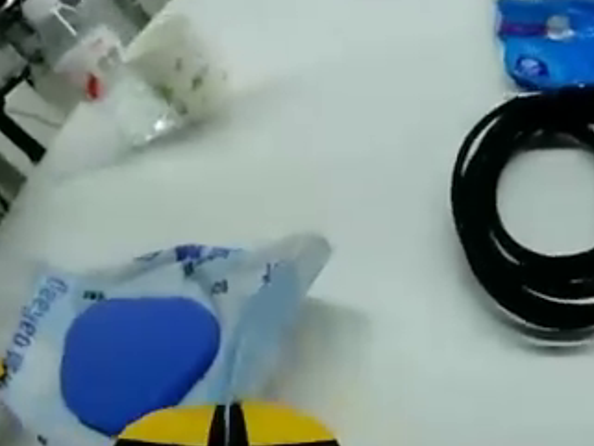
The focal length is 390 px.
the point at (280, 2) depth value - 0.420 m.
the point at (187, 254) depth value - 0.202 m.
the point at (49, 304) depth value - 0.215 m.
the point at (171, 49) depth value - 0.257 m.
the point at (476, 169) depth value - 0.162 m.
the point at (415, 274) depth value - 0.163 m.
